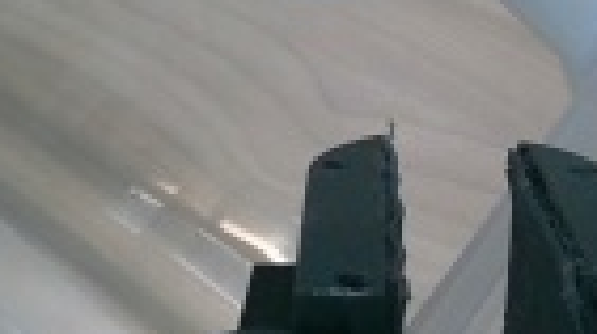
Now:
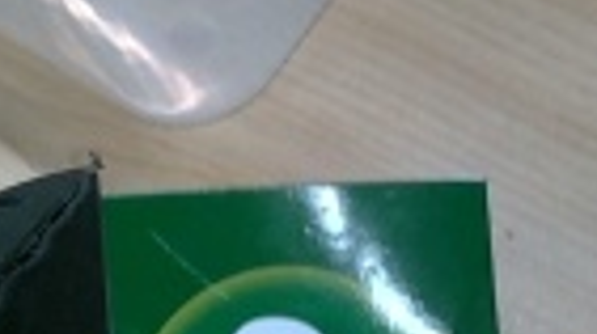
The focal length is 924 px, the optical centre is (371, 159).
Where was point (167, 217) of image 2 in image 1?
out of view
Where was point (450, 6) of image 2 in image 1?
out of view
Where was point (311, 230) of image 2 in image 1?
out of view
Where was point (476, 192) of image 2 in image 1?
out of view
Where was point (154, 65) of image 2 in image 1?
out of view
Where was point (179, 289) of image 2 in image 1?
out of view
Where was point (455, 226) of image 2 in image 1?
out of view
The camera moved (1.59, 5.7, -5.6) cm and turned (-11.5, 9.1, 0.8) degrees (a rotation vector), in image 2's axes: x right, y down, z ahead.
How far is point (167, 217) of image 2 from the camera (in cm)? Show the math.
Match in image 1: out of view, so can't triangulate
Estimated depth ≈ 16.4 cm
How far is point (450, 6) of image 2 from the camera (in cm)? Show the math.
Match in image 1: out of view, so can't triangulate
Estimated depth ≈ 26.4 cm
